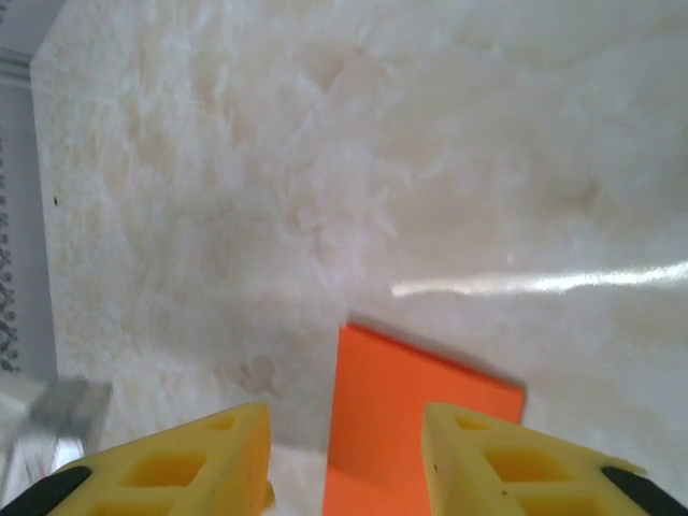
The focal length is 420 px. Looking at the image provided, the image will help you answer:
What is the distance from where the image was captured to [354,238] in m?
0.223

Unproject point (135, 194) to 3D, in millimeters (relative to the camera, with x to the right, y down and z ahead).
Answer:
(-199, -66, 402)

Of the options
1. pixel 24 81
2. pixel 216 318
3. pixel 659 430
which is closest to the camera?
pixel 659 430

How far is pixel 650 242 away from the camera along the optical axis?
0.452ft

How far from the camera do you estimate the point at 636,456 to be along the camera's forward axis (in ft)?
0.470

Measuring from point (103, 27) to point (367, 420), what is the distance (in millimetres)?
474

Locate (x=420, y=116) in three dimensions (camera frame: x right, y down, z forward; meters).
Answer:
(0.035, -0.067, 0.193)

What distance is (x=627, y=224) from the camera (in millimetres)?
142

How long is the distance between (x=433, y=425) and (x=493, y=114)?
134 millimetres

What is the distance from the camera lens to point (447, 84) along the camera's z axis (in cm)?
18.3

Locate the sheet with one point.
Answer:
[414, 430]

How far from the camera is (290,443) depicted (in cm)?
26.6

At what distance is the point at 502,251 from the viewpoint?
17.1cm

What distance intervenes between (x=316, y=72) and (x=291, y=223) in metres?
0.086

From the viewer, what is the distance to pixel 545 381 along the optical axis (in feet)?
0.532

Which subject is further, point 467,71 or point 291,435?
point 291,435

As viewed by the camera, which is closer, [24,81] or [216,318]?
[216,318]

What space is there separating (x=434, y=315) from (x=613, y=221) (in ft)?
0.264
